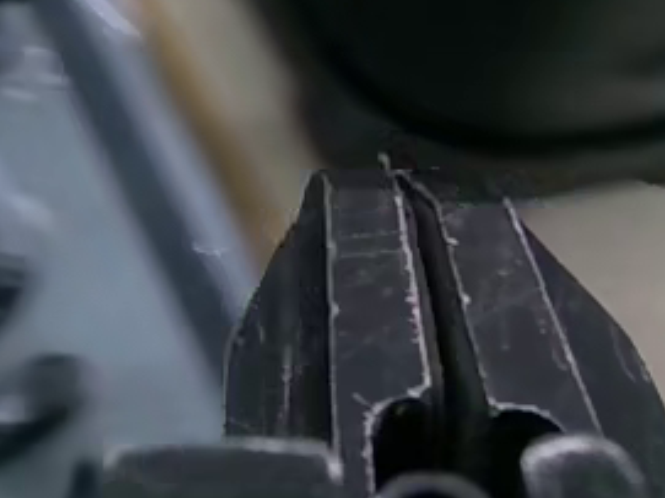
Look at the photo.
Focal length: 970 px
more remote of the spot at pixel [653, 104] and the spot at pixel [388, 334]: spot at pixel [653, 104]
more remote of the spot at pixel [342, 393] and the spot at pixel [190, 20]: spot at pixel [190, 20]
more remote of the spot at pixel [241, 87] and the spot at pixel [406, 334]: spot at pixel [241, 87]
